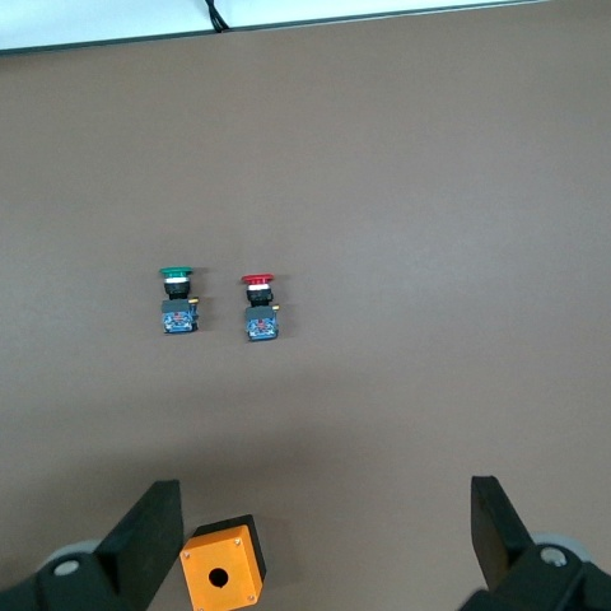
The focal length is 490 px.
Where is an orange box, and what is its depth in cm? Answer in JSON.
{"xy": [222, 556], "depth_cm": 55.0}
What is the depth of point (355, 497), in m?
0.615
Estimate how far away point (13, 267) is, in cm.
60.5
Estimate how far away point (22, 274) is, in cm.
60.6
